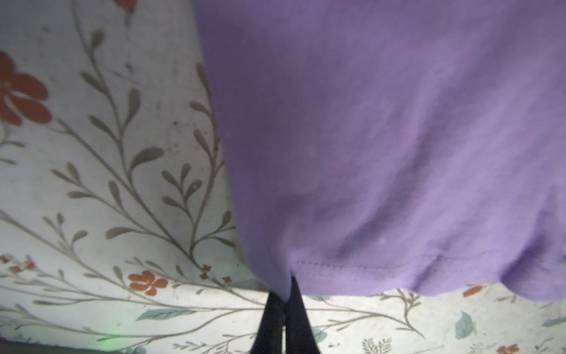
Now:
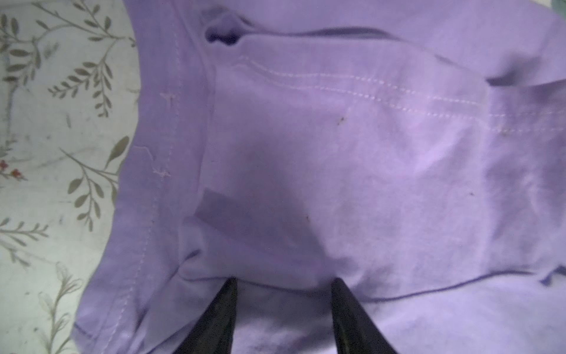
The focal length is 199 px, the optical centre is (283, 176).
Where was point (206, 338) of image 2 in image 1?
on the gripper
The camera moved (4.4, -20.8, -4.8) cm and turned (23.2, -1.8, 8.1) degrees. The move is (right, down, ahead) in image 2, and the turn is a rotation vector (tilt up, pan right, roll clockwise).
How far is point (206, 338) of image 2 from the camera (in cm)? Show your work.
In image 1: it moves with the camera, so can't triangulate
Depth by eye ≈ 6.2 cm
